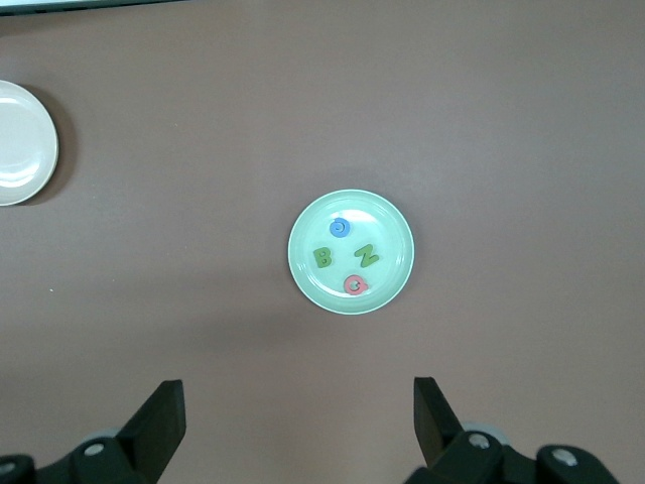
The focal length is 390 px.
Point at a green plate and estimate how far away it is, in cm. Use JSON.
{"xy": [350, 241], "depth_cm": 63.3}
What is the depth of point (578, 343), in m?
0.634
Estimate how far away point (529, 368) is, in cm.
64.0
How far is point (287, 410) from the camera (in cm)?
66.1
